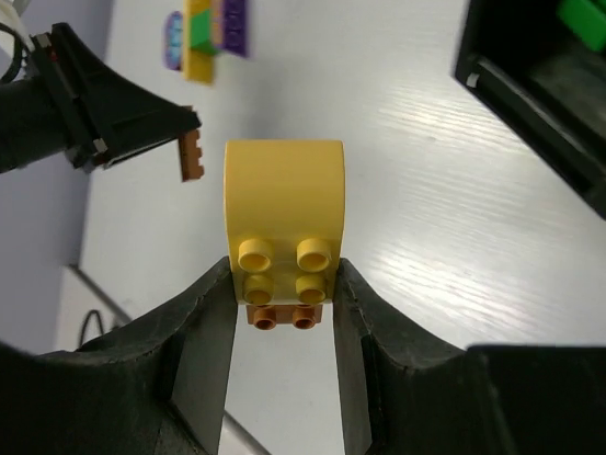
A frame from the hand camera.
Can you tell me which is farther away, the yellow rounded brick located at (284, 217) or the point at (395, 246)? Use a full sentence. Answer: When the yellow rounded brick located at (284, 217) and the point at (395, 246) are compared by camera distance, the farther is the point at (395, 246).
Quick sanity check: the point at (259, 417) more than 20 cm out from the camera? Answer: yes
Has the point at (328, 98) got more than 20 cm of space between it and the camera? Answer: yes
depth from camera for the point at (36, 245)
Use centimeters. Use a full sentence. Answer: Measured from the camera, the point at (36, 245) is 69.4 cm away.
Let me check the distance from the yellow rounded brick located at (284, 217) to the point at (395, 246). Use centimeters. Use a full sentence. Answer: Between the yellow rounded brick located at (284, 217) and the point at (395, 246), the distance is 21.5 cm.
Tell me how far into the scene the point at (589, 340) sits, measured from the camera. Use centimeters. Use a full sentence. Answer: Along the camera's viewing axis, the point at (589, 340) is 23.7 cm out.
Need depth of the point at (592, 186) from the camera. Use centimeters. Use a full sentence. Answer: The z-distance from the camera to the point at (592, 186) is 20.7 cm.
